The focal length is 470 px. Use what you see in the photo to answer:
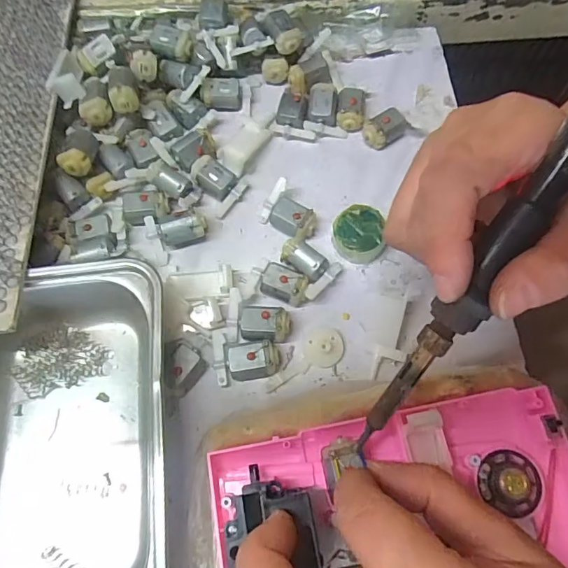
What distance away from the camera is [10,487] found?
237 millimetres

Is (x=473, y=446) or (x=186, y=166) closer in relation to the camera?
(x=473, y=446)

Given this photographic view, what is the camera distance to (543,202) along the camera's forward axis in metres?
0.170

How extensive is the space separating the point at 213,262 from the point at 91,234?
75 millimetres

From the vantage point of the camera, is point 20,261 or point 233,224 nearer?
point 20,261

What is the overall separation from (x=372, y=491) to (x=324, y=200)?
0.194 m

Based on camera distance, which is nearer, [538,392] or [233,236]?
[538,392]

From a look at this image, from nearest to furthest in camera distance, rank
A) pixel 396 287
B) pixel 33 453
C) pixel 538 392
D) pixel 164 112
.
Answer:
1. pixel 538 392
2. pixel 33 453
3. pixel 396 287
4. pixel 164 112

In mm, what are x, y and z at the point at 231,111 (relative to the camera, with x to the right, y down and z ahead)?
(-37, -123, 335)

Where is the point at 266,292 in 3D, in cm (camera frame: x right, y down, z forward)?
(-1.1, 0.5, 28.0)

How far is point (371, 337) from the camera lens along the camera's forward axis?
0.889 feet

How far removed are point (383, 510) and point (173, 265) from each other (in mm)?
191

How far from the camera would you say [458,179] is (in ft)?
0.526

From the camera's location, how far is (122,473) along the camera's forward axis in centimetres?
24.2

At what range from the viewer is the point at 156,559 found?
0.199 meters

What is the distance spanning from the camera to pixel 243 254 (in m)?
0.296

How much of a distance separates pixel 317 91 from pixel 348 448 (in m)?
0.236

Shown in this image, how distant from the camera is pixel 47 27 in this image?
0.322m

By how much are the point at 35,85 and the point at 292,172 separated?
0.172 m

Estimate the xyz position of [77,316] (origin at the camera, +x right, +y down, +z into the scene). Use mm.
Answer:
(-117, 18, 265)

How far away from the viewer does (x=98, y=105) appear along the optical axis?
297mm

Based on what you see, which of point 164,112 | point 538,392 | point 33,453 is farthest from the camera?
point 164,112

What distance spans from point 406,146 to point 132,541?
286 mm
